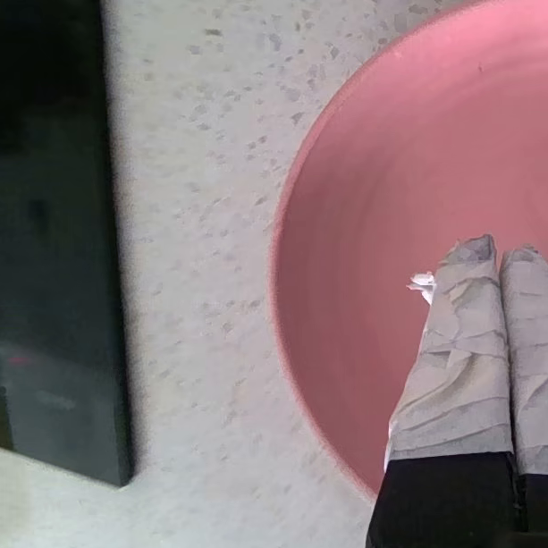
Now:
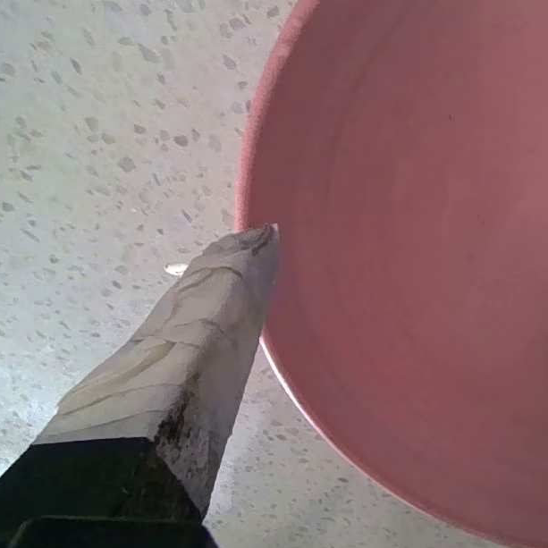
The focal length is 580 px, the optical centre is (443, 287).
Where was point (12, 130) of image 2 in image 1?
[164, 322]
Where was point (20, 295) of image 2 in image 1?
[177, 435]
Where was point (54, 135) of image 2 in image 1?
[187, 319]
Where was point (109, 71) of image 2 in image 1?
[212, 272]
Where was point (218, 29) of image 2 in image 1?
[265, 232]
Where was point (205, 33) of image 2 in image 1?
[259, 236]
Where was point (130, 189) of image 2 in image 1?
[233, 344]
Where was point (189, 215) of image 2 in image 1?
[269, 354]
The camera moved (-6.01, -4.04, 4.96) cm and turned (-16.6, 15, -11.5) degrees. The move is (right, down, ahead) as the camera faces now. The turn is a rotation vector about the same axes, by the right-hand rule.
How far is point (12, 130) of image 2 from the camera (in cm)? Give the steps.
Match in image 1: (164, 322)
Lens distortion: too large to triangulate
Estimated depth ≈ 15.7 cm
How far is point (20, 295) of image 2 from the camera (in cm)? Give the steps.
Match in image 1: (177, 435)
Lens distortion: too large to triangulate
Estimated depth ≈ 18.8 cm
